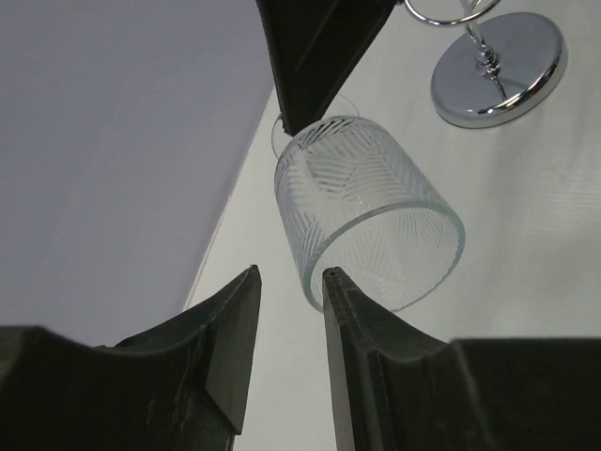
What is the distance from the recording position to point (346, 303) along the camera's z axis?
104 millimetres

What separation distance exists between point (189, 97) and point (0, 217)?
337mm

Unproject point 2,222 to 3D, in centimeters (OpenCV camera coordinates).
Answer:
(-40.0, -1.0, 48.4)

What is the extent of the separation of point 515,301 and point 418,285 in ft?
0.755

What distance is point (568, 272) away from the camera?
1.071 ft

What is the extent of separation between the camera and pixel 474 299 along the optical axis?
14.53 inches

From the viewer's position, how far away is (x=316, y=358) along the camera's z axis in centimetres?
46.5

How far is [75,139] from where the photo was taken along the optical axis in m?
0.530

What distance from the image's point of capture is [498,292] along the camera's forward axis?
35.8cm

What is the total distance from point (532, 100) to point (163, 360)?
46.0 cm

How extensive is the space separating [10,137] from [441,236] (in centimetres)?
56.2

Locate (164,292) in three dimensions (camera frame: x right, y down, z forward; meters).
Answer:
(-0.249, 0.113, 0.662)

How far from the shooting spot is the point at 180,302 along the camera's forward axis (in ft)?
2.249

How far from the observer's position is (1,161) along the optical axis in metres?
0.475

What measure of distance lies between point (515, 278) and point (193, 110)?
564mm

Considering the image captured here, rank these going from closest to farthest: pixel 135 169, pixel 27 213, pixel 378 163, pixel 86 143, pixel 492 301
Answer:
pixel 378 163
pixel 492 301
pixel 27 213
pixel 86 143
pixel 135 169

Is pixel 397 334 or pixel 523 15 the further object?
pixel 523 15

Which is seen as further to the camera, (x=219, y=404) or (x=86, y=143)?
(x=86, y=143)

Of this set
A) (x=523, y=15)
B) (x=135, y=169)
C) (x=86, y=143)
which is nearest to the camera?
(x=523, y=15)

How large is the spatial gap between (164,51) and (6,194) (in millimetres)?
322

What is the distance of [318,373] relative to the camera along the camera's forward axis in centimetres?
45.5

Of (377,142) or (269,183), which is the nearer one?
(377,142)

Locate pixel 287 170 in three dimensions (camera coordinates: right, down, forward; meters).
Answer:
(-0.007, -0.028, 0.175)
